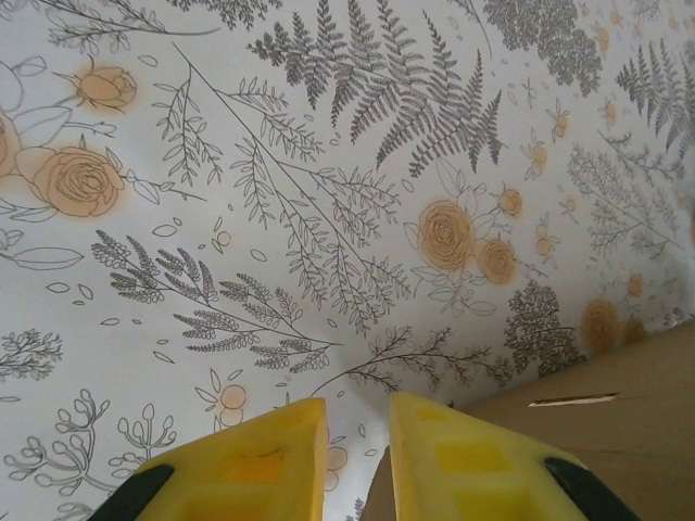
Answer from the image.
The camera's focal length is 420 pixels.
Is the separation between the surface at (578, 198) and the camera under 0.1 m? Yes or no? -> no
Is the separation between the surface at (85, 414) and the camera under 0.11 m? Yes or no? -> no
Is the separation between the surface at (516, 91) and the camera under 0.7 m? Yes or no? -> yes
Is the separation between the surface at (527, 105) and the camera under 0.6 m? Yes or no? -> yes
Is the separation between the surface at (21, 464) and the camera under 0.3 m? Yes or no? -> yes
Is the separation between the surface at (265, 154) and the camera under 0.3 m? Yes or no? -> yes
